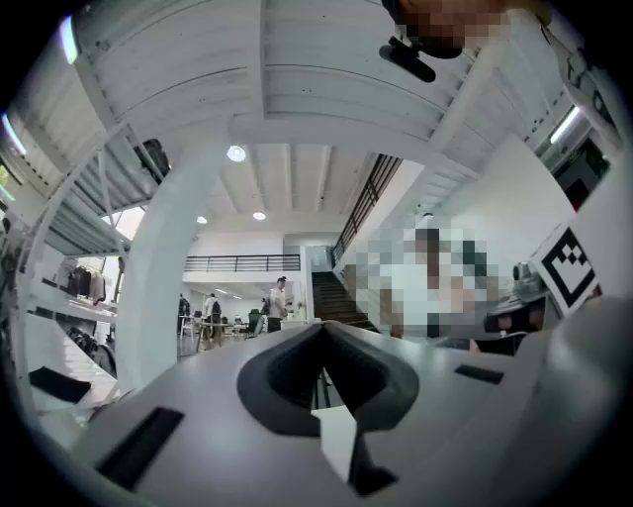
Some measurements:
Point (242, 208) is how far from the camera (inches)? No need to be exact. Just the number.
268

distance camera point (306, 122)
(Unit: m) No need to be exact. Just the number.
1.13

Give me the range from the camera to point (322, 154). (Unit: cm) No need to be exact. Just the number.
499

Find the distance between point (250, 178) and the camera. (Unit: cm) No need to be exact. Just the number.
536

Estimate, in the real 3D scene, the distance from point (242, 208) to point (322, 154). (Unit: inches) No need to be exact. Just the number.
180

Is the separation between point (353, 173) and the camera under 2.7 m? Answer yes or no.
no

